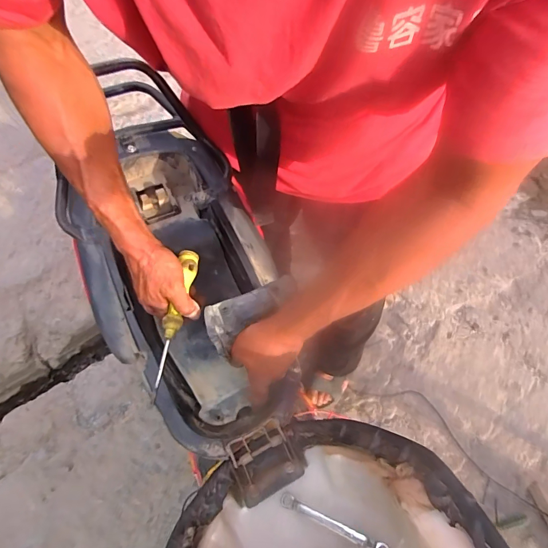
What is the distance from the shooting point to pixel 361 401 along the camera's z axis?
1118 mm

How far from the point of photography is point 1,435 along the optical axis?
1.115 meters

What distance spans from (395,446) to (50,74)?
50.9 centimetres

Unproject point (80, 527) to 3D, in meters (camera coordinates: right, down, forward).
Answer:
(-0.520, 0.682, 0.962)

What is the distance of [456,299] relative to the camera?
4.295ft

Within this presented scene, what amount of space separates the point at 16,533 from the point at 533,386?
1.585 meters

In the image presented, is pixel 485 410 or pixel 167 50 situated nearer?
pixel 167 50

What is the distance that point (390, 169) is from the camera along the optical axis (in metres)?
0.518

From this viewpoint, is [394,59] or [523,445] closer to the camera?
[394,59]

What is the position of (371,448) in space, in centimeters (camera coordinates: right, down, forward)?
(10.5, 18.7, 38.2)

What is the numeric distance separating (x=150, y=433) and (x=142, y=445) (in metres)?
0.037

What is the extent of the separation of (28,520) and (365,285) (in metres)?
1.211

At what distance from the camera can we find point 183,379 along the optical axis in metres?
0.552

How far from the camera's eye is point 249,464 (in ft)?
1.473

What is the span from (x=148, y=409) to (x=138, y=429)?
6.3 centimetres

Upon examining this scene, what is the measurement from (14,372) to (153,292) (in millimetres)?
1149

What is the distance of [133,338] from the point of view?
516mm

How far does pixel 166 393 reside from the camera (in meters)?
0.482

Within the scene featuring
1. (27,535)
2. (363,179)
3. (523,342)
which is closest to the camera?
(363,179)

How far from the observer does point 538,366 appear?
1.172 m

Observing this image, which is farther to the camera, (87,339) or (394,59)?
(87,339)

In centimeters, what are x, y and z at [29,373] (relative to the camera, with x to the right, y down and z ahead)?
(-87.7, 35.6, 128.7)

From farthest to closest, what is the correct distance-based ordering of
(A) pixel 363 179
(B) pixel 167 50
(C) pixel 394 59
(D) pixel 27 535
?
(D) pixel 27 535 → (A) pixel 363 179 → (B) pixel 167 50 → (C) pixel 394 59
